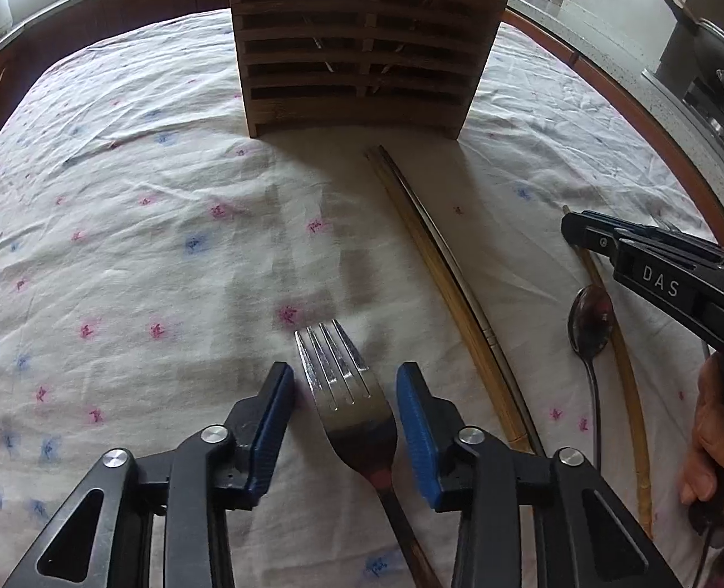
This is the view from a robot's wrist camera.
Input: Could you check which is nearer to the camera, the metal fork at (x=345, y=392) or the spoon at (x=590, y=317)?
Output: The metal fork.
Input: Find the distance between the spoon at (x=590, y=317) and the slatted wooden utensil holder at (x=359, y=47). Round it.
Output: 18 centimetres.
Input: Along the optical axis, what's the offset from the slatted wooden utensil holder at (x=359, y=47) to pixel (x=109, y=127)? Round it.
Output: 3 centimetres.
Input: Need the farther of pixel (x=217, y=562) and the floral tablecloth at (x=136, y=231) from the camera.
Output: The floral tablecloth at (x=136, y=231).
